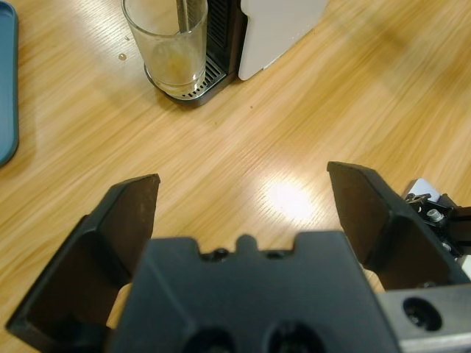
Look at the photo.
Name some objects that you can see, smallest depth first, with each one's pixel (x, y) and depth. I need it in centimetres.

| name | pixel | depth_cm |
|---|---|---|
| coffee machine | [244, 37] | 23.4 |
| blue tray | [9, 124] | 24.2 |

